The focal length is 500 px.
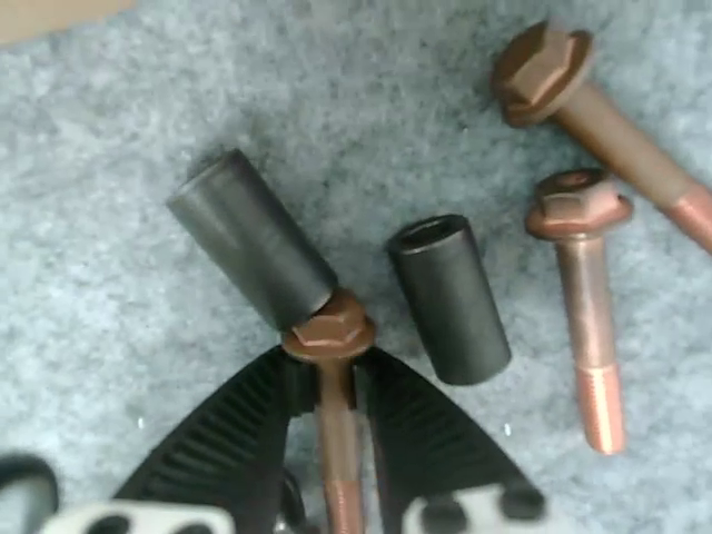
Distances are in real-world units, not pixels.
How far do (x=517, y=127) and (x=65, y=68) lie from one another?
0.090 metres

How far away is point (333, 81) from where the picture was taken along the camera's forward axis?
0.338 ft

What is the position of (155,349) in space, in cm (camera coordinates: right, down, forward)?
(-4.7, 1.9, 11.8)

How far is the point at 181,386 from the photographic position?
0.122m

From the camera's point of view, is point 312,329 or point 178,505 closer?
point 178,505

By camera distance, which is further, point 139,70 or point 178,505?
point 139,70

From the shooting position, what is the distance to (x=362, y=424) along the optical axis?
11.2cm

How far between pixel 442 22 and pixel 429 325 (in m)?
0.061

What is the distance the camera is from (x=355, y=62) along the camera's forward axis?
10.2 cm

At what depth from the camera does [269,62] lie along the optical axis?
10.1 centimetres

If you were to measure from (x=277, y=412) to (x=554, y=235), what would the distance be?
0.067m

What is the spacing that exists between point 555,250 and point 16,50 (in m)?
0.117

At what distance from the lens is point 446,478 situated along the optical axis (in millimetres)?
83

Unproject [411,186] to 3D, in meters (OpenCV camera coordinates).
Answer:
(0.012, -0.018, 0.111)

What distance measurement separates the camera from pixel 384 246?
0.115 metres

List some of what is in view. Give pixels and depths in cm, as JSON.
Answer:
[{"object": "short dark sleeve", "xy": [447, 299], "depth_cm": 10.3}, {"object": "bench", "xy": [267, 78], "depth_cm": 10.2}]

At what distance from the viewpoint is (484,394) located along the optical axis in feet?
0.422
